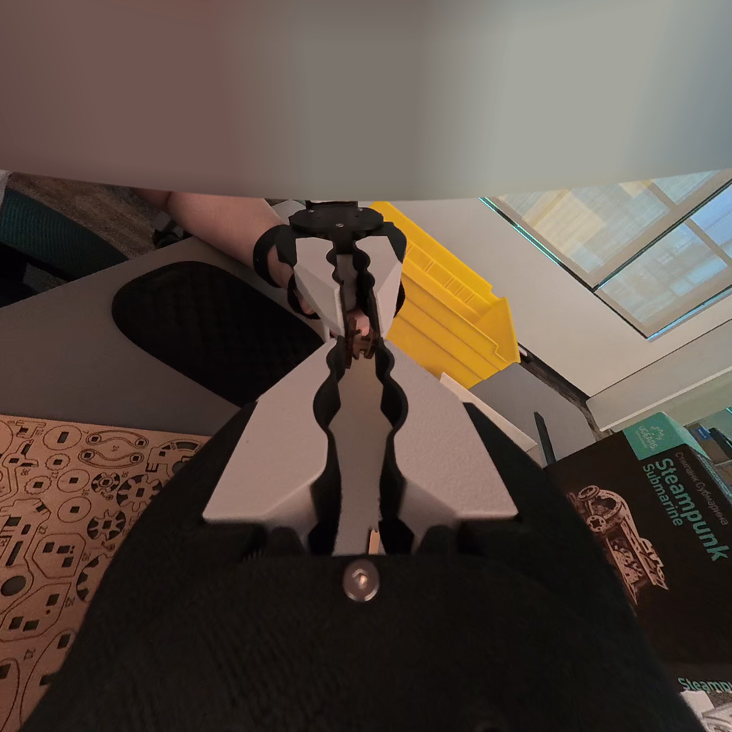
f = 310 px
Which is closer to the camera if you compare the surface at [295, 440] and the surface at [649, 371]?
The surface at [295, 440].

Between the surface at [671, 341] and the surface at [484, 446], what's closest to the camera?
It's the surface at [484, 446].

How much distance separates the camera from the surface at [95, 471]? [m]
Estimated at 0.18 m.

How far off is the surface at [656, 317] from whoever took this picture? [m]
2.63 m, roughly.

